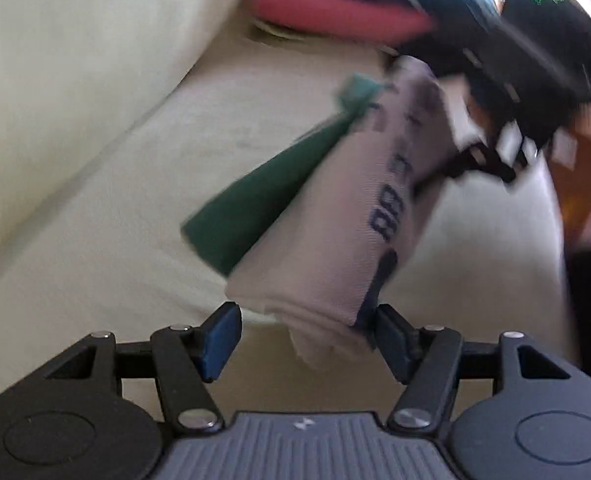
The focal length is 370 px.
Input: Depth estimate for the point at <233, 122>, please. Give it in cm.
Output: 46.1 cm
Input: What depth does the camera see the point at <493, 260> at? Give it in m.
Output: 0.284 m
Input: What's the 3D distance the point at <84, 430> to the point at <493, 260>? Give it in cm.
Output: 31.3 cm
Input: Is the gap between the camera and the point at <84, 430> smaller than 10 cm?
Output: yep
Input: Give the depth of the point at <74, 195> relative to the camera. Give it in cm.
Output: 37.5 cm
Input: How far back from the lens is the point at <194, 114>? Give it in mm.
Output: 481 mm
